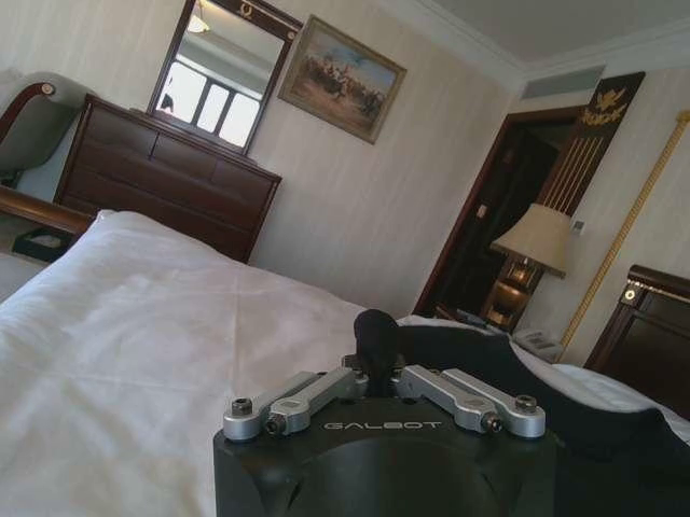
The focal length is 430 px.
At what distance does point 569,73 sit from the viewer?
297.1 cm

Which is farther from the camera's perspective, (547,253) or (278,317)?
(547,253)

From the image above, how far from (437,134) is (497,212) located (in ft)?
2.684

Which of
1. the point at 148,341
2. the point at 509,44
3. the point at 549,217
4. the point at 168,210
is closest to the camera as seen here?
the point at 148,341

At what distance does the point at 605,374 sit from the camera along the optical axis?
1.970 meters

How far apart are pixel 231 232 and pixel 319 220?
2.745 ft

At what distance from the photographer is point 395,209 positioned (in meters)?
3.476

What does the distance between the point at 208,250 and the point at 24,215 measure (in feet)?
1.540

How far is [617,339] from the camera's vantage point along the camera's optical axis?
1.956 m

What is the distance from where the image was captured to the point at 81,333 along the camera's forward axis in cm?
55.9

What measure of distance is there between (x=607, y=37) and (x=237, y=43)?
7.766 feet

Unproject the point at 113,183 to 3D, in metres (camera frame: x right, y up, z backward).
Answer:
(-1.343, 0.466, -2.430)

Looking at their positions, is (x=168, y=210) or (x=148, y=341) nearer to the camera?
(x=148, y=341)

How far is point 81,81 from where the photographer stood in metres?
2.675

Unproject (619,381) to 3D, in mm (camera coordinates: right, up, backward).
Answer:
(1227, -530, -1908)

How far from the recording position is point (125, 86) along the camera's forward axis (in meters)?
2.747

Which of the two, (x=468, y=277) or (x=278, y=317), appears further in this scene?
(x=468, y=277)

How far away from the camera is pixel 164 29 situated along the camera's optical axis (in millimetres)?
2724

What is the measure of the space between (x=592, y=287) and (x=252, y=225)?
1.986m

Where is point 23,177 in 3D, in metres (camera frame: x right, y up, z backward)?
(-2.058, 0.556, -2.677)

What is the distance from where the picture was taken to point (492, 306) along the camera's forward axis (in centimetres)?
251.6

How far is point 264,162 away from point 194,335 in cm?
262.2

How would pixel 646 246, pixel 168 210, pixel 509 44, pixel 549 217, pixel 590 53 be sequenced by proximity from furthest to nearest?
1. pixel 509 44
2. pixel 590 53
3. pixel 168 210
4. pixel 549 217
5. pixel 646 246
